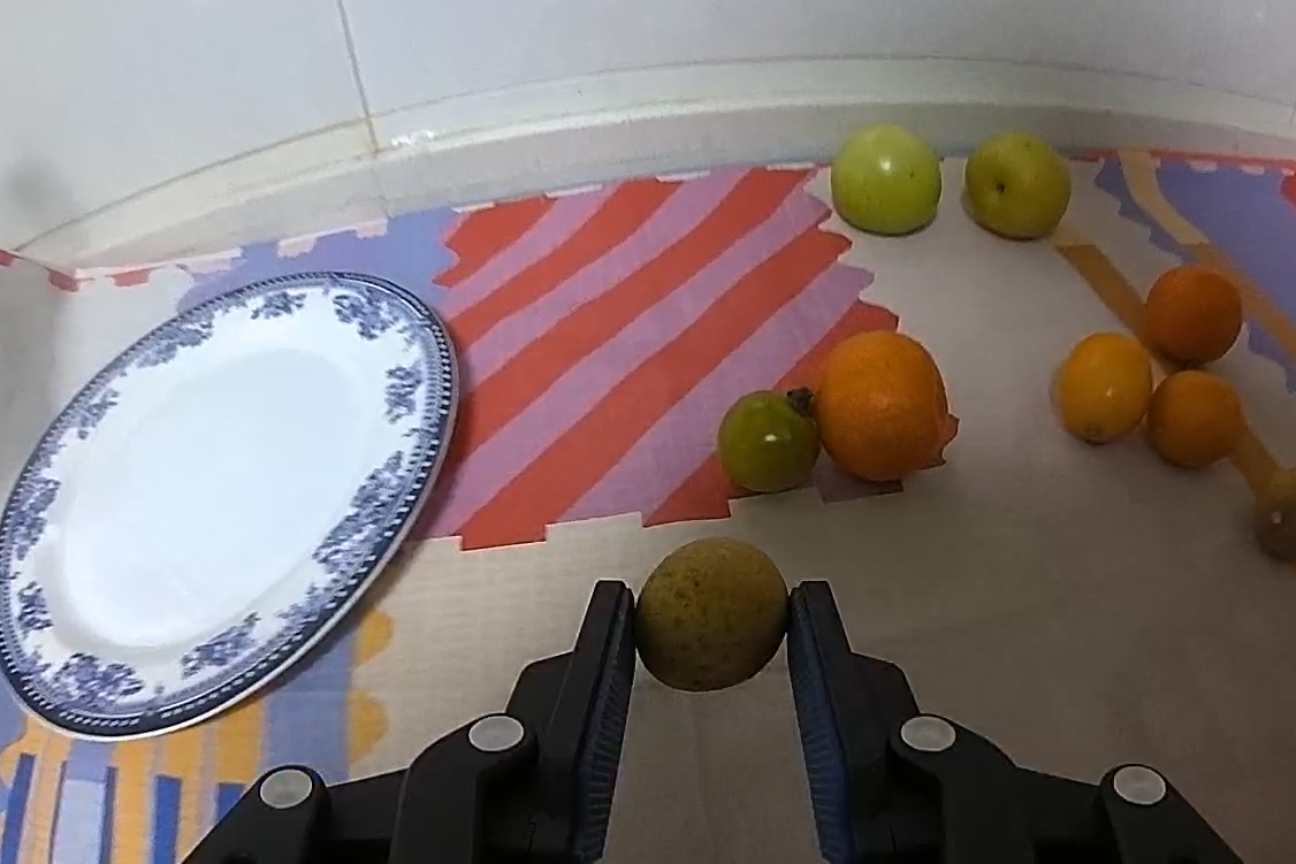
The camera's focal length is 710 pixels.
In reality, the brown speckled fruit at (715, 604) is 2.5 centimetres wide.
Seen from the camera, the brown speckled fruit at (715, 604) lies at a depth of 11.1 centimetres.
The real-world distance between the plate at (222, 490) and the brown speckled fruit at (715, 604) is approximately 19.4 centimetres.
